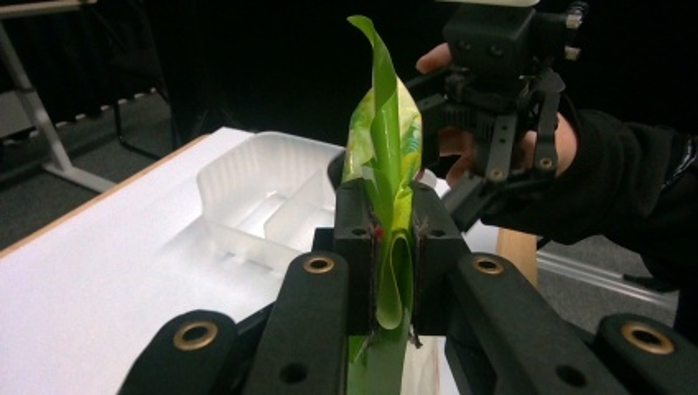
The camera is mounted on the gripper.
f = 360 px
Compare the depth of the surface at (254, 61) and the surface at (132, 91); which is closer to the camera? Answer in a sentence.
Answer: In the depth comparison of the surface at (254, 61) and the surface at (132, 91), the closer one is the surface at (254, 61).
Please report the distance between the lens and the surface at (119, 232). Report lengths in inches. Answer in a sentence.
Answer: The distance between the lens and the surface at (119, 232) is 17 inches.
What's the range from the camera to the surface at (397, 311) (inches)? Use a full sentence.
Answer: The distance between the camera and the surface at (397, 311) comes out to 3 inches.
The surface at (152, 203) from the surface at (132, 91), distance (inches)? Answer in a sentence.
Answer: The distance of the surface at (152, 203) from the surface at (132, 91) is about 86 inches.
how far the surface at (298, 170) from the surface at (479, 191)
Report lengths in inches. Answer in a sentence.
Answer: Measured point to point, the surface at (298, 170) and the surface at (479, 191) are 13 inches apart.
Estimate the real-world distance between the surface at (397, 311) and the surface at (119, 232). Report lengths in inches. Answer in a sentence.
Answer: The Euclidean distance from the surface at (397, 311) to the surface at (119, 232) measures 18 inches.
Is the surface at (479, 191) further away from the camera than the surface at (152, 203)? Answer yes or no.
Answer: no
